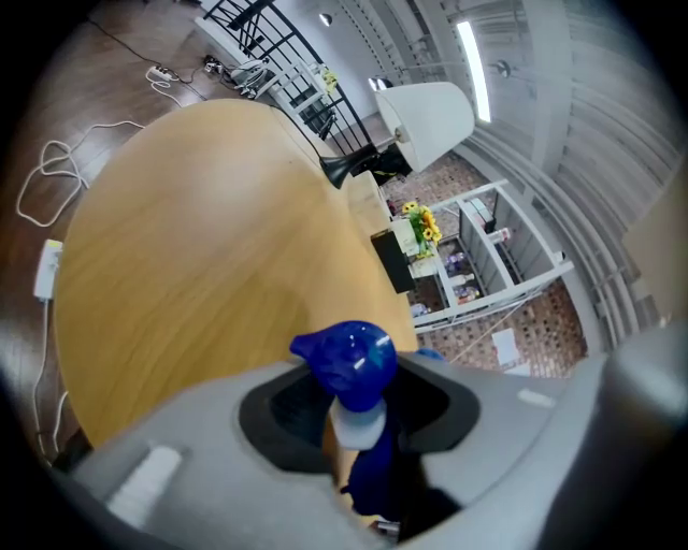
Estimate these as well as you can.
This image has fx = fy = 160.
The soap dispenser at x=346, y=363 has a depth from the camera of 7.4 cm.
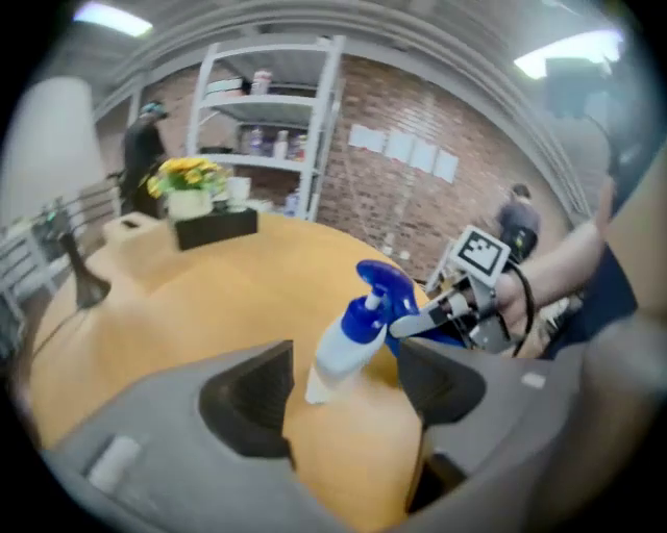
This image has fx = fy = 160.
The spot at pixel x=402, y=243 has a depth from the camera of 170.8 cm.
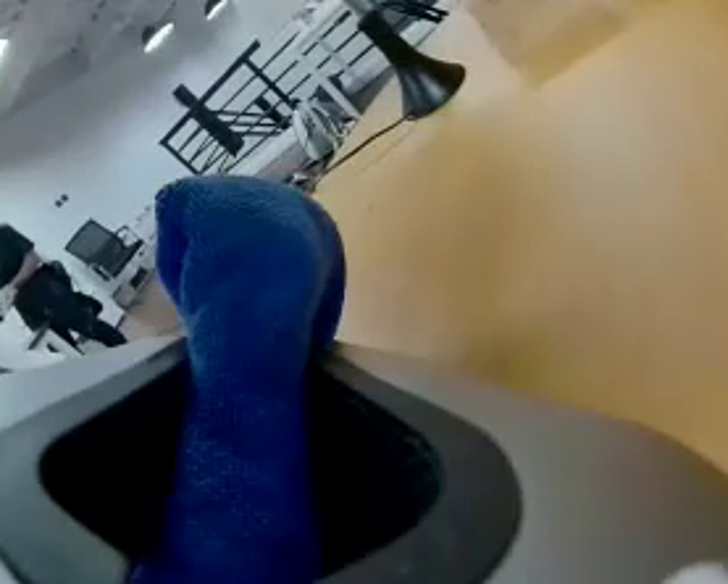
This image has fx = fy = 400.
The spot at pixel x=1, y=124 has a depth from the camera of 294.2 cm.
